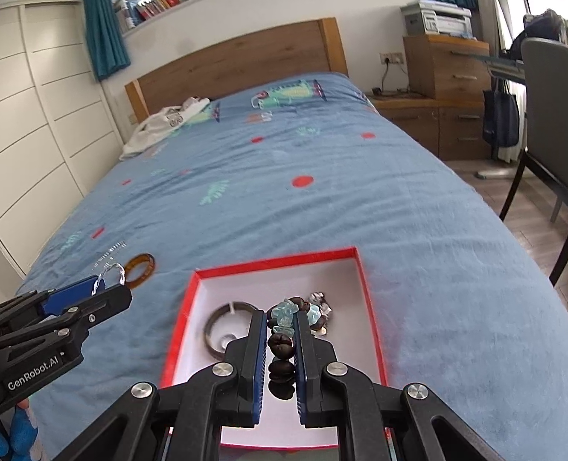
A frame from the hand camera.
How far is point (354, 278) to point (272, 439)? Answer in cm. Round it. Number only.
19
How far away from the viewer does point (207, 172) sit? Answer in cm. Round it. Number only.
70
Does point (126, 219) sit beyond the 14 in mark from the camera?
Yes.
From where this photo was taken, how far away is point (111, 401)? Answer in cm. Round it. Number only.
22
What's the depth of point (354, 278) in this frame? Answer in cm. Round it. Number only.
29
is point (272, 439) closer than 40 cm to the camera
Yes.
